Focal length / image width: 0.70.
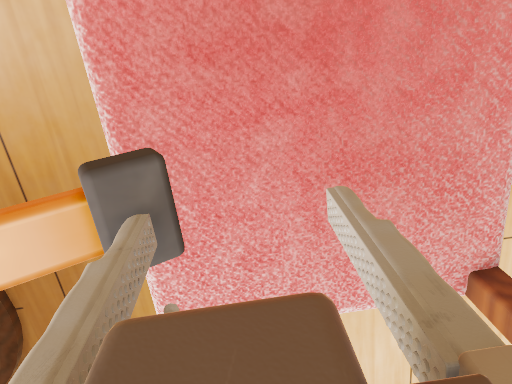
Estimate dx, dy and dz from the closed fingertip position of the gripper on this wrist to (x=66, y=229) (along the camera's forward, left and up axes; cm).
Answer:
(0.3, 8.3, -0.6)

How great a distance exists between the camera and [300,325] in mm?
44

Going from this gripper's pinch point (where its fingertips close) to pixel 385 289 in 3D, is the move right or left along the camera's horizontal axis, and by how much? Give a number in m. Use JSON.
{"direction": "right", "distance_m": 0.044}

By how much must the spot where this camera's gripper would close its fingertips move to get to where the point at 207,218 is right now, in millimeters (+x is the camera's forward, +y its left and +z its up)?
(241, 48, -19)

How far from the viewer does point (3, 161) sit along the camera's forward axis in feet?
2.92

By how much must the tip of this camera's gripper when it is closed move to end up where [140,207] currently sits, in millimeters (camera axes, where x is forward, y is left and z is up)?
(10, 50, 4)

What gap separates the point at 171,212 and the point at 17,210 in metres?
0.07

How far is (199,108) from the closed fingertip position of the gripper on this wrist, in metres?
0.22

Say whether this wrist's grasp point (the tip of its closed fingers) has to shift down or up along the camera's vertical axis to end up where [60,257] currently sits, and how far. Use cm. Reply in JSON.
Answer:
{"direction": "down", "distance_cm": 2.0}

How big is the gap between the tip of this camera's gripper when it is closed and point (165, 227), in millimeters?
45

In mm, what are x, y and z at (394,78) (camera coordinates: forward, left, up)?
(364, -140, 115)

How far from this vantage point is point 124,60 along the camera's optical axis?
1.120 feet

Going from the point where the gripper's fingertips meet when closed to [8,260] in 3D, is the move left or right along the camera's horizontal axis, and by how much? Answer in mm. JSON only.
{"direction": "left", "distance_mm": 104}

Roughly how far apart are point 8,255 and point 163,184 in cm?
7.5

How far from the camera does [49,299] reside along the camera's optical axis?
1.05m

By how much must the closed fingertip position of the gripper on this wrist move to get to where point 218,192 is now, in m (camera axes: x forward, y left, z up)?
(0.230, 0.034, 0.011)

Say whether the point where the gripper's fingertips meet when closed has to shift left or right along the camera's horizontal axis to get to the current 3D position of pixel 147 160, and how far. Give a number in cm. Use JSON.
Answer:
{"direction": "left", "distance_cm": 4.5}

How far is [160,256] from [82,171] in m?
0.06

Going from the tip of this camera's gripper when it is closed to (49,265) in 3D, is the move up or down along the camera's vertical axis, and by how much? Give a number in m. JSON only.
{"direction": "down", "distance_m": 0.024}

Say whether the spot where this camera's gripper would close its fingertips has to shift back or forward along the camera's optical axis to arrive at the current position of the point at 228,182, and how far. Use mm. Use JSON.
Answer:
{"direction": "forward", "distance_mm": 226}
